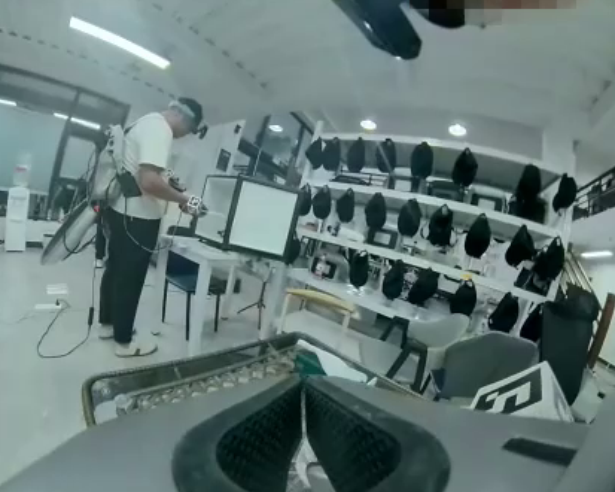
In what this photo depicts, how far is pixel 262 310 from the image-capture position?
6.948ft

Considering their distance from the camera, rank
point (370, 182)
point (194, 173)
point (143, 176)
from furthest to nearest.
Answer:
1. point (194, 173)
2. point (370, 182)
3. point (143, 176)

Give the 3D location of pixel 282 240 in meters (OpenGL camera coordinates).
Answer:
(-0.148, 0.032, -1.314)

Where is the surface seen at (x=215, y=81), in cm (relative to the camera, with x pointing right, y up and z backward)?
(-126.8, 235.9, -269.3)

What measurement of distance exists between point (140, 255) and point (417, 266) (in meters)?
1.73

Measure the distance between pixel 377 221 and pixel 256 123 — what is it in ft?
17.19

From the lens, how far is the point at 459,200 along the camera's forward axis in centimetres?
145.7

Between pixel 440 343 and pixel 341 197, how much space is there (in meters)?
1.16

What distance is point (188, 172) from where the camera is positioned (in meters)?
3.87

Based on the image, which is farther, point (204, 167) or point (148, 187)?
point (204, 167)

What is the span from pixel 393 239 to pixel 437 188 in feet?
1.69

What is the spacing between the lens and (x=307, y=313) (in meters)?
2.24

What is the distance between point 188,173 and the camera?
12.735ft

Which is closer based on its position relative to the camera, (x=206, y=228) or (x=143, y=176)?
(x=143, y=176)

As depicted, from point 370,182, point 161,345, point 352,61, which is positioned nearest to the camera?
point 161,345

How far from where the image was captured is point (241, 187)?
4.156ft

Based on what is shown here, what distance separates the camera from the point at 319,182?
179.8 centimetres

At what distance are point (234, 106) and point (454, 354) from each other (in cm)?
415.5

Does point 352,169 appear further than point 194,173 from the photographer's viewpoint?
No

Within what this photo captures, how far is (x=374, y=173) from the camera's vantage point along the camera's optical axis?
5.716 ft

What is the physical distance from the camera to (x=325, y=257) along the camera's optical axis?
1.76 metres

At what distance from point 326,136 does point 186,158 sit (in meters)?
3.22

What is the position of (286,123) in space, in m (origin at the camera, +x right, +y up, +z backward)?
(-0.595, 3.680, -6.322)
